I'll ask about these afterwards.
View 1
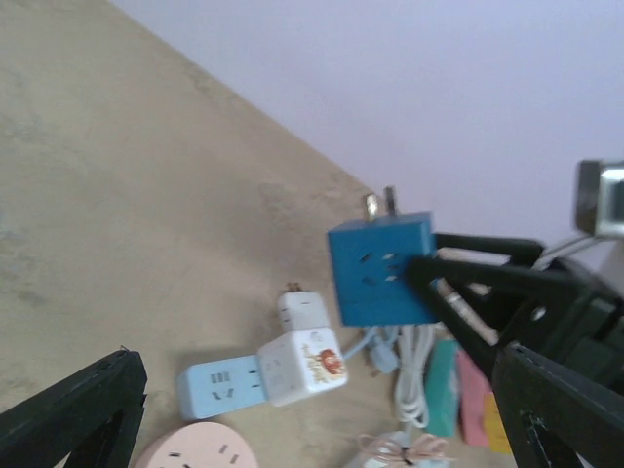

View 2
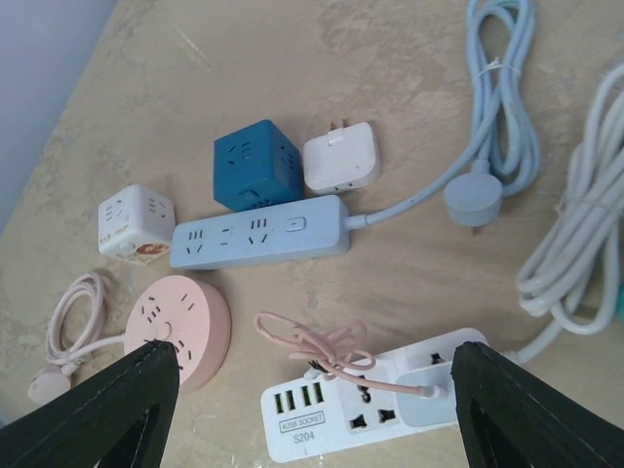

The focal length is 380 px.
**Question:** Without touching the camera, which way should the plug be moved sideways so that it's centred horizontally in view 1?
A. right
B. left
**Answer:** A. right

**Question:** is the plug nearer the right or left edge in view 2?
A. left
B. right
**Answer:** B. right

